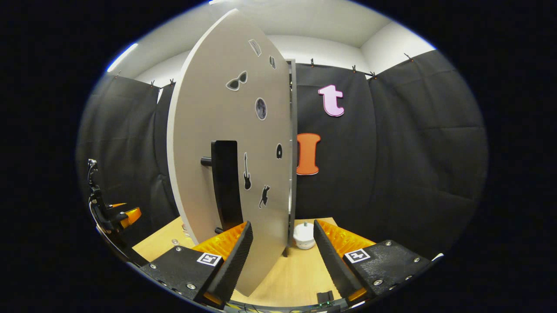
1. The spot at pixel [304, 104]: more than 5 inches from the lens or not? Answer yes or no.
Yes.
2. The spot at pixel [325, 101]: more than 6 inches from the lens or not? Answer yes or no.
Yes.
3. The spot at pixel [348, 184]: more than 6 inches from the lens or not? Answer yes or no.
Yes.
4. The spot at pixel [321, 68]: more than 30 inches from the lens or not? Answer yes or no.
No.
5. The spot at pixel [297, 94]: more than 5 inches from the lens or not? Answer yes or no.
Yes.
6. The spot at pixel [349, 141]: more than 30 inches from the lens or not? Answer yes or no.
No.
